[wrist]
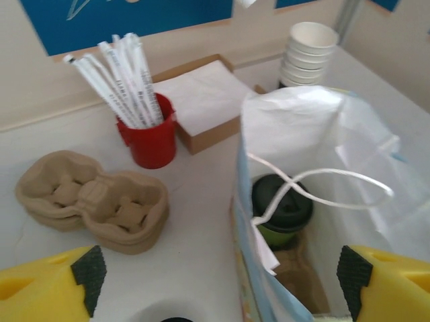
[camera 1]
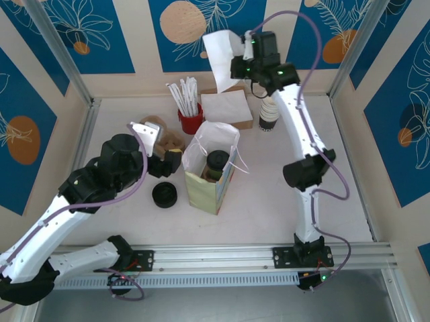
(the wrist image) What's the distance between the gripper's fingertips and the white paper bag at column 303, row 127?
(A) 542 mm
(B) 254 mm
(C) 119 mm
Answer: (B)
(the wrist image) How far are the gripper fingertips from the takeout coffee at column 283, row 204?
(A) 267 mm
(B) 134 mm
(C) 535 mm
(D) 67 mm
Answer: (A)
